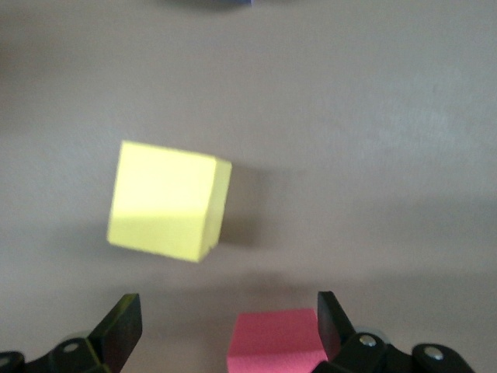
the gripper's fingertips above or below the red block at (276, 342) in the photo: above
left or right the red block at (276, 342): right
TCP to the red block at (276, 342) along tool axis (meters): 0.014
